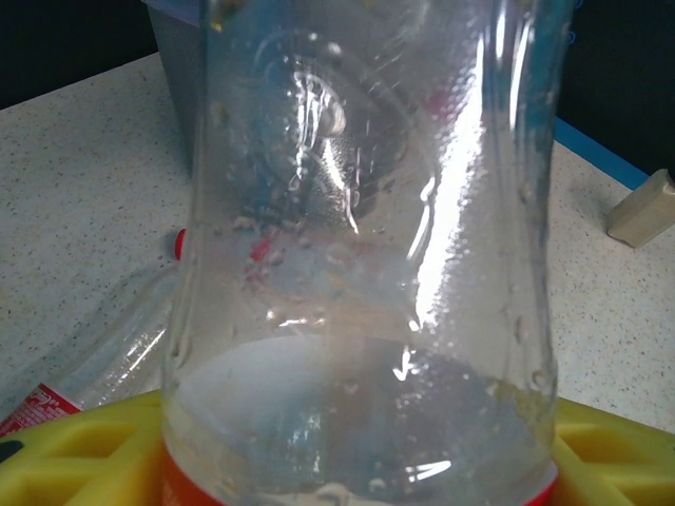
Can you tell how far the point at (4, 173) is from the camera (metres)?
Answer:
Around 0.387 metres.
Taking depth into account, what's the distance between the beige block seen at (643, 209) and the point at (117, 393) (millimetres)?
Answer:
About 543 millimetres.
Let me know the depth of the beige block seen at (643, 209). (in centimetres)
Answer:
Close to 44.6 centimetres.
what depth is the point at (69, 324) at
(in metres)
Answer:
The camera is 0.325 metres from the point at (69, 324).
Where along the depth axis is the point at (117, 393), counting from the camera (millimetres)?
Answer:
It's roughly 304 millimetres from the lens.
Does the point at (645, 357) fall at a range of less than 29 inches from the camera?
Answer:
yes
